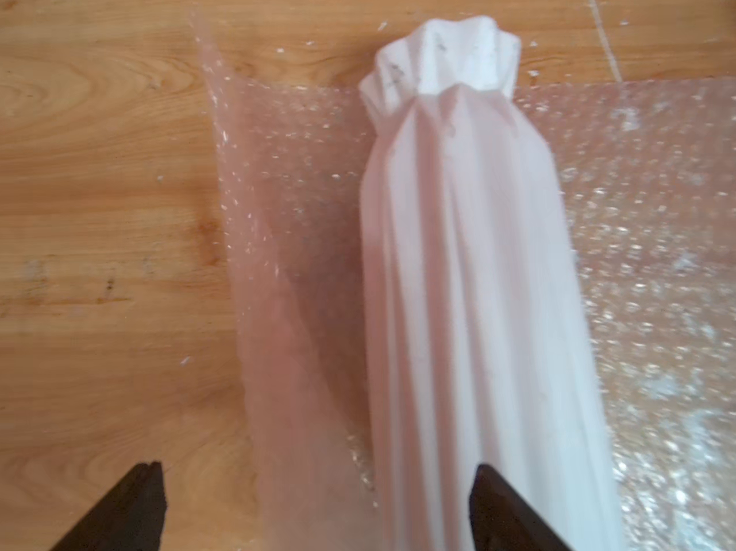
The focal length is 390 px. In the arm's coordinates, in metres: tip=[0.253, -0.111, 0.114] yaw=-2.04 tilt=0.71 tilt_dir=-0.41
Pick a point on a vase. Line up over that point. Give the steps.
Vase: at (473, 290)
Going straight down, the gripper lands at: (324, 425)
Offset right in the picture ≈ 0.050 m
Offset up in the picture ≈ 0.048 m
Picture right, in the arm's axes = (cos(yaw), sin(yaw)) = (cos(-2.04), sin(-2.04)) = (-0.452, -0.892)
Picture up, in the arm's axes = (-sin(yaw), cos(yaw)) = (0.892, -0.452)
Move = offset right × picture right + offset up × picture up = 0.050 × (-0.452, -0.892) + 0.048 × (0.892, -0.452) = (0.020, -0.066) m
Goal = tip + move = (0.253, -0.111) + (0.020, -0.066) = (0.273, -0.177) m
Length of the move = √(0.020² + (-0.066)²) = 0.069 m
Lined up to begin with (within 0.02 m)? 0.069 ≥ 0.02, so no
